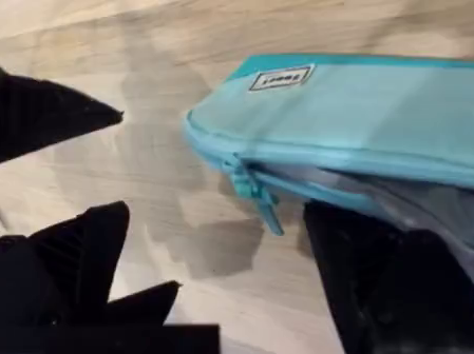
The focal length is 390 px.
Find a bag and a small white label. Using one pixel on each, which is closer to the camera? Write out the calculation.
Bag: pixel (402, 138), depth ≈ 14.8 cm
Small white label: pixel (289, 77), depth ≈ 21.1 cm
Compare the depths: 14.8 < 21.1
Answer: bag
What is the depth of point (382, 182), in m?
0.19
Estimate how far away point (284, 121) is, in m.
0.18
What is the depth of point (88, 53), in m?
0.35
